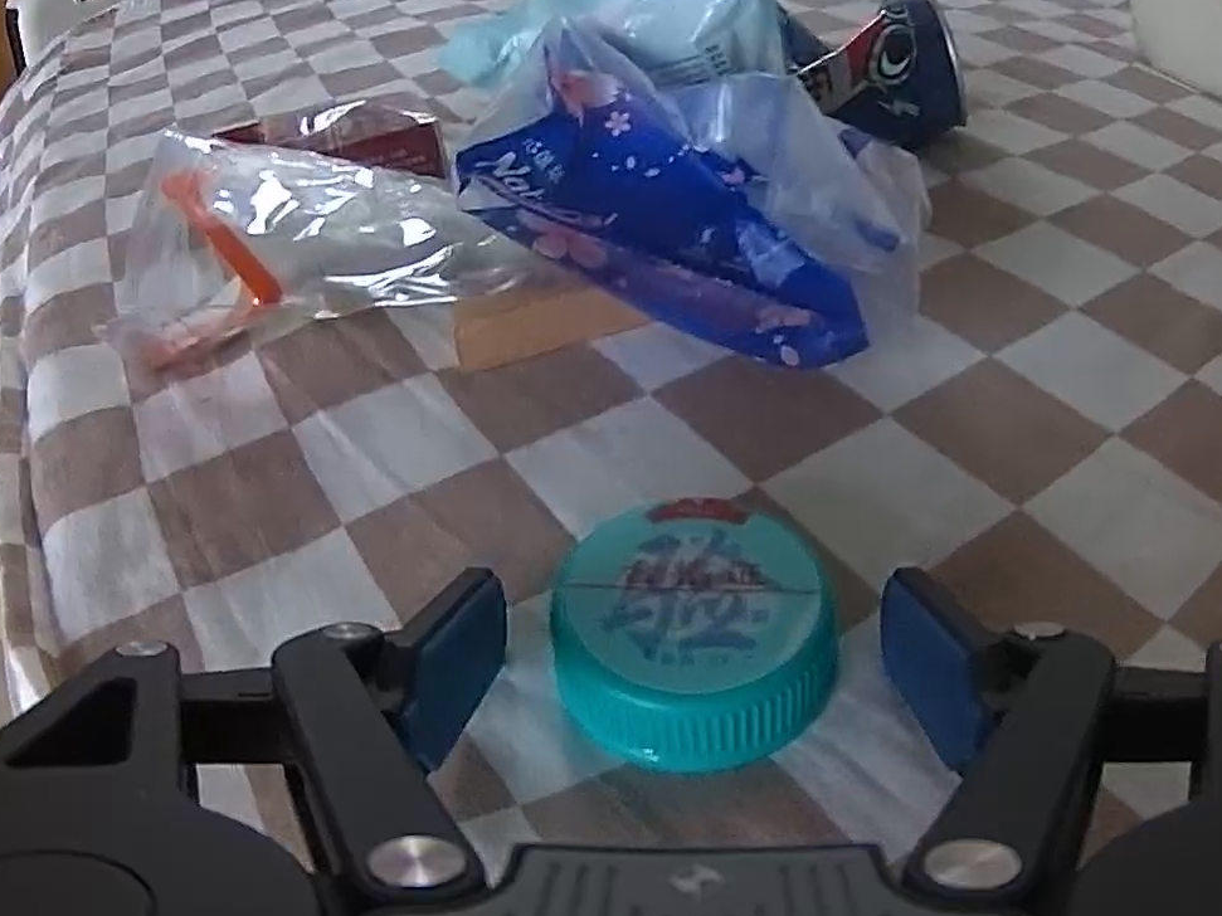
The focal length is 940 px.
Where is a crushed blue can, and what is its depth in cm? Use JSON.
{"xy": [892, 71], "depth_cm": 30.6}
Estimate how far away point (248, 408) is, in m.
0.217
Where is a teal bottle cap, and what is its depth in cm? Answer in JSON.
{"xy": [694, 643], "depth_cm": 14.3}
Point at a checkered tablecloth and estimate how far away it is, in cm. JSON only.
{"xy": [1138, 461], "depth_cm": 19.5}
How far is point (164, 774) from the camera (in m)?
0.068
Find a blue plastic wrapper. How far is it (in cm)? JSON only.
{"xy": [685, 209], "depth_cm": 21.3}
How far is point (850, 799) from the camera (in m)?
0.133
